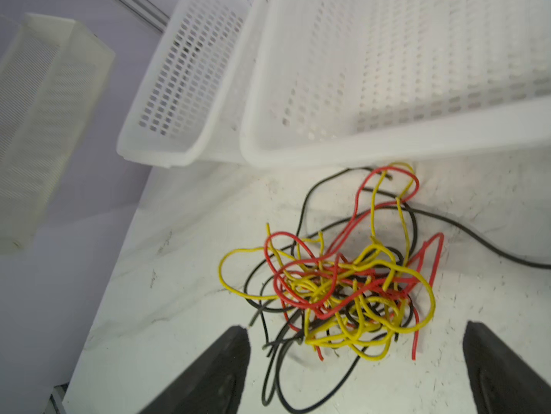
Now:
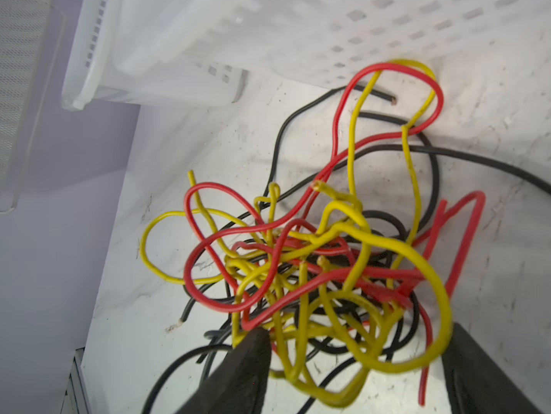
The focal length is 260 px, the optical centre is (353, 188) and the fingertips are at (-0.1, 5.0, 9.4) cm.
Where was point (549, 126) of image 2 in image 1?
[471, 204]
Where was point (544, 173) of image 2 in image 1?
[470, 227]
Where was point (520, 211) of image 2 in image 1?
[459, 247]
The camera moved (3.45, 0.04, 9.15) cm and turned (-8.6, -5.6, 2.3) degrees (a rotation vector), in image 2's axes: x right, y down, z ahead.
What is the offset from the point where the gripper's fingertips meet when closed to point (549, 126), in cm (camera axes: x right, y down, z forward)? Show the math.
Same point in image 1: (471, 204)
Lens distortion: small
With the camera's turn undone = (471, 204) rotated by (8.6, 5.6, -2.3) degrees = (503, 159)
Disparity in x = 503 − 549 = -46 px
Pixels from centre = 503 − 353 = 150 px
Depth = (focal length × move right − pixels from centre × move ahead) ÷ disparity = (260 × 3.45 − 150 × 9.15) ÷ (-46) = (897 − 1372.5) ÷ (-46) = -475.5 ÷ (-46) = 10.3 cm
Right of the camera ≈ 7.8 cm
Down from the camera ≈ -2.3 cm
Offset = (right, down, depth) − fingertips = (7.8, -2.3, 10.3) − (-0.1, 5.0, 9.4) = (7.9, -7.3, 0.9) cm
Would the fingertips close on that exact spot? no
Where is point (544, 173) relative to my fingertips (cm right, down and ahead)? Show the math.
Same point in image 1: (470, 227)
Lens distortion: small
With the camera's turn undone = (470, 227) rotated by (8.6, 5.6, -2.3) degrees = (501, 183)
Disparity in x = 501 − 544 = -43 px
Pixels from centre = 501 − 353 = 148 px
Depth = (focal length × move right − pixels from centre × move ahead) ÷ disparity = (260 × 3.45 − 148 × 9.15) ÷ (-43) = (897 − 1354.2) ÷ (-43) = -457.2 ÷ (-43) = 10.6 cm
Right of the camera = (x − centre x) × depth ÷ focal length = (544 − 353) × 10.6 ÷ 260 = 7.8 cm
Down from the camera = (y − centre y) × depth ÷ focal length = (173 − 188) × 10.6 ÷ 260 = -0.6 cm
Offset = (right, down, depth) − fingertips = (7.8, -0.6, 10.6) − (-0.1, 5.0, 9.4) = (7.9, -5.6, 1.2) cm
Would the fingertips close on that exact spot? no
